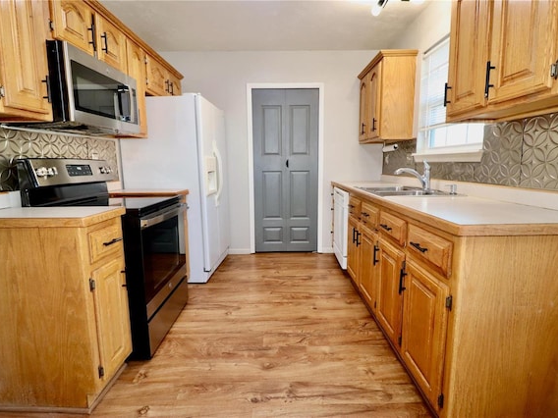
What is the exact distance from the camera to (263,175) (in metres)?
3.95

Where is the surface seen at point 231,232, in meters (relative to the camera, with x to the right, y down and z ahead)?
(-0.61, 0.30, 4.02)

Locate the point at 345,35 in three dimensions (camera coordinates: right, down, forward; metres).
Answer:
(0.70, -1.83, 3.27)

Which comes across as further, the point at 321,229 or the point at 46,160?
the point at 321,229

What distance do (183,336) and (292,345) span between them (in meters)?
0.75

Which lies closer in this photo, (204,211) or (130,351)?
(130,351)

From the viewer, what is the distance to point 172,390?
1637 mm

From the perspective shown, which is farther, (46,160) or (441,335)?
(46,160)

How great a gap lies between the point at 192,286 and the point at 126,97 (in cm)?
174

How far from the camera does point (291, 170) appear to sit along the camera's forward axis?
3.94 m

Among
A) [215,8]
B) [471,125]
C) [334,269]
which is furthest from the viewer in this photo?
[334,269]

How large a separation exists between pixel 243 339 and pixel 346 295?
3.46 feet

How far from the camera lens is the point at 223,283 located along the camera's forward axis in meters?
3.07

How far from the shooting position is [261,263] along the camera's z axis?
12.0ft

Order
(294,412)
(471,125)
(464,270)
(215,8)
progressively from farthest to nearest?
(215,8)
(471,125)
(294,412)
(464,270)

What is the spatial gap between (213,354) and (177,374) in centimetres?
24

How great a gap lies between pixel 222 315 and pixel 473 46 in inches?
92.4

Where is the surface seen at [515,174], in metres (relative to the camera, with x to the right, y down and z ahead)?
(1.29, -0.19, 1.69)

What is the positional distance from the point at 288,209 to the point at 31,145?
2706 mm

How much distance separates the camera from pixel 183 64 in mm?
3753

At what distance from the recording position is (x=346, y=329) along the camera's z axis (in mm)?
2194

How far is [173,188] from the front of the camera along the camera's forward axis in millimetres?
2923

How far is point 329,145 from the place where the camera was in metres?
3.88
